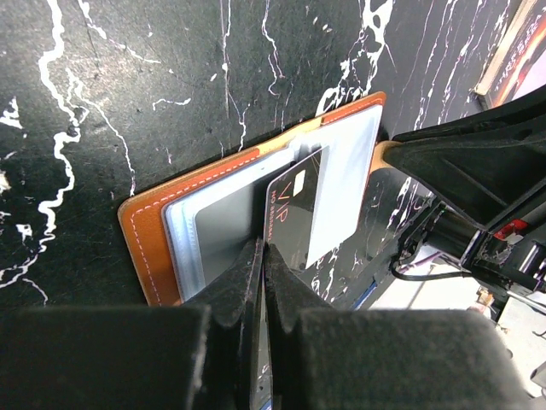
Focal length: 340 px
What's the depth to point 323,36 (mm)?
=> Somewhere near 137 millimeters.
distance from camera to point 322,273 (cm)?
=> I'd say 26.2 centimeters.
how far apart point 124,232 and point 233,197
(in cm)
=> Close to 4.3 centimeters.
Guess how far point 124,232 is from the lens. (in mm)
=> Looks like 105 millimeters.
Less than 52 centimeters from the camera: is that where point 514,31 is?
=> yes
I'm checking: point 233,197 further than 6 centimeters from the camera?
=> yes
